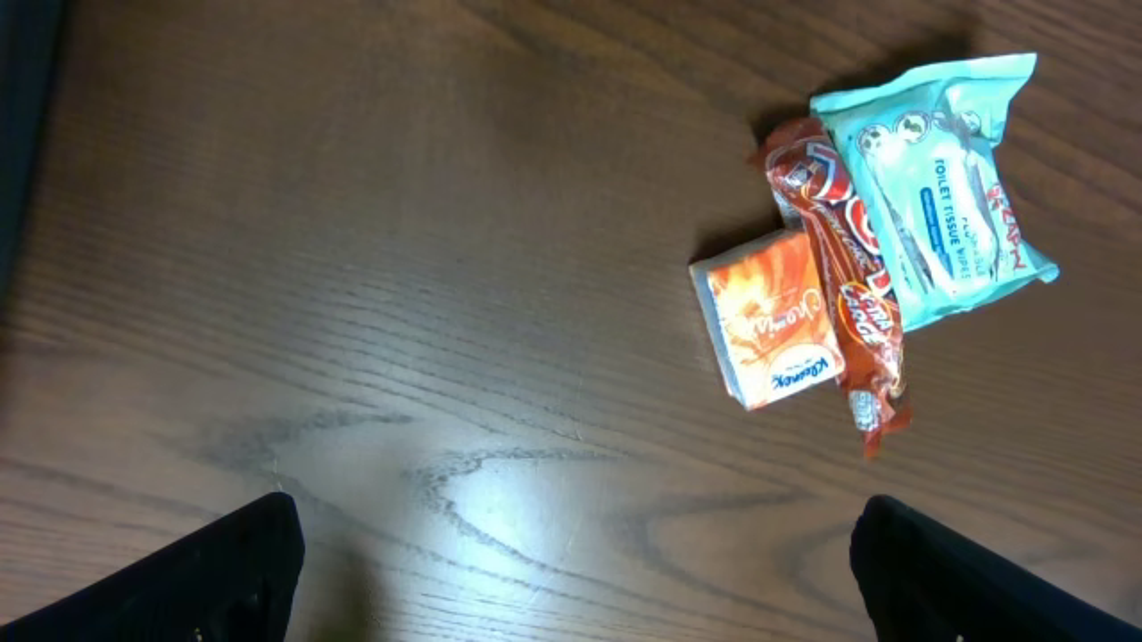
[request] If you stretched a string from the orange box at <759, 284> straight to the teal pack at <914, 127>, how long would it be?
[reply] 0.095 metres
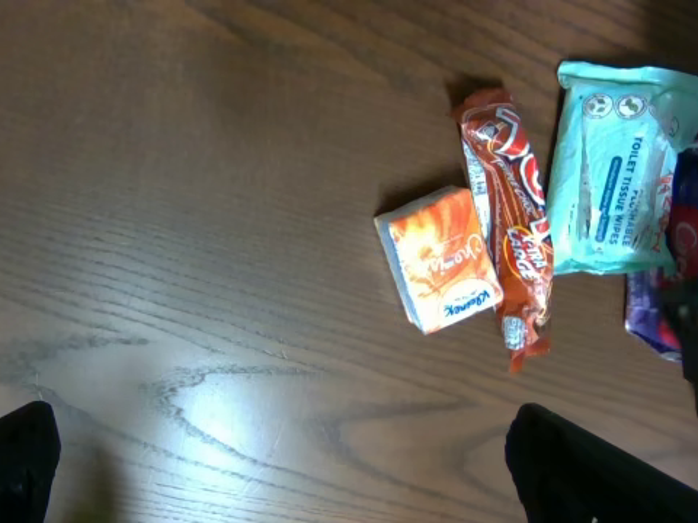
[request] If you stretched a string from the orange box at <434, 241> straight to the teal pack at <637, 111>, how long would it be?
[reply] 0.127 metres
